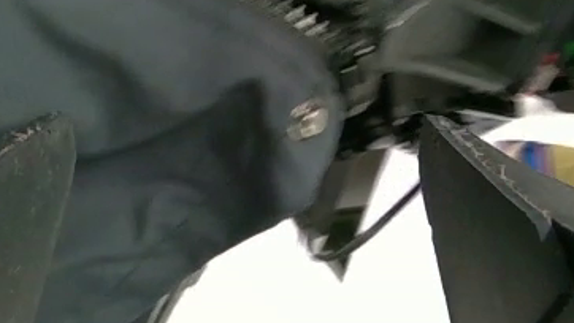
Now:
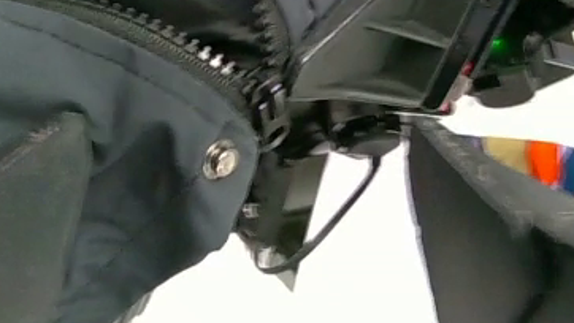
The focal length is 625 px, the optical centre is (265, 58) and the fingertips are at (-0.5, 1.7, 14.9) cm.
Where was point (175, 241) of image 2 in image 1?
[253, 202]
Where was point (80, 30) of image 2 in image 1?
out of view
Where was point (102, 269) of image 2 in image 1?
[175, 229]
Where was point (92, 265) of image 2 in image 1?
[166, 223]
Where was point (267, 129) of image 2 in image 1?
[353, 93]
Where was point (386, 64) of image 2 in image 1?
[469, 45]
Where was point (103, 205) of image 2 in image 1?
[180, 164]
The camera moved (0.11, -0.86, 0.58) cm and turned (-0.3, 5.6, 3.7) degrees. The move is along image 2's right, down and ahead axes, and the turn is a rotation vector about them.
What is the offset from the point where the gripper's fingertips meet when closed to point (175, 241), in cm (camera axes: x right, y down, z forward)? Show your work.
Match in image 1: (253, 202)
Lens distortion: small
With the camera's turn undone = (253, 202) rotated by (0.3, -5.6, -3.7) degrees = (201, 202)
Shift in y = 202 − 241 = -39 px
Pixels from centre = 202 − 58 = 144 px
Depth = (focal length × move down − pixels from centre × move ahead) ÷ shift = (625 × (-0.86) − 144 × 0.58) ÷ (-39) = (-537.5 − 83.52) ÷ (-39) = -621.02 ÷ (-39) = 15.9 cm
Right of the camera = (x − centre x) × depth ÷ focal length = (175 − 265) × 15.9 ÷ 625 = -2.3 cm
Down from the camera = (y − centre y) × depth ÷ focal length = (241 − 58) × 15.9 ÷ 625 = 4.7 cm
Offset = (right, down, depth) − fingertips = (-2.3, 4.7, 15.9) − (-0.5, 1.7, 14.9) = (-1.8, 3.0, 1.0) cm
Between the fingers? no
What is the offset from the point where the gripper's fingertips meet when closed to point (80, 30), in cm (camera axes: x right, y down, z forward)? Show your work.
Match in image 1: out of view, so can't triangulate
Estimated depth ≈ 13.3 cm
Right of the camera = (x − centre x) × depth ÷ focal length = (80 − 265) × 13.3 ÷ 625 = -3.9 cm
Down from the camera = (y − centre y) × depth ÷ focal length = (30 − 58) × 13.3 ÷ 625 = -0.6 cm
Offset = (right, down, depth) − fingertips = (-3.9, -0.6, 13.3) − (-0.5, 1.7, 14.9) = (-3.4, -2.3, -1.6) cm
Between the fingers? no
